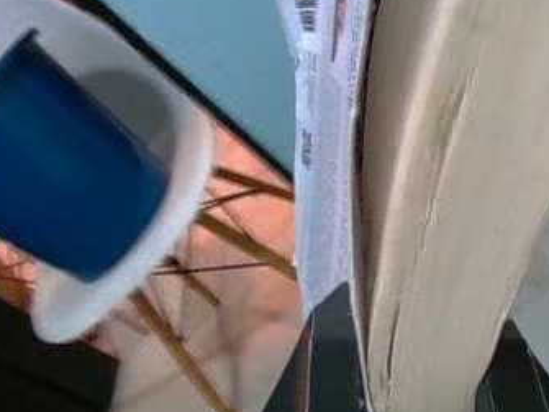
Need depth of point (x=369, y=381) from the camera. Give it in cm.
7.1 centimeters
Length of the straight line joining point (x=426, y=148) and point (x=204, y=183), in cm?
95.6 centimeters
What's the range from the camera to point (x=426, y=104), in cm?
6.1 centimeters
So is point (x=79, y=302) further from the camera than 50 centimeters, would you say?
yes
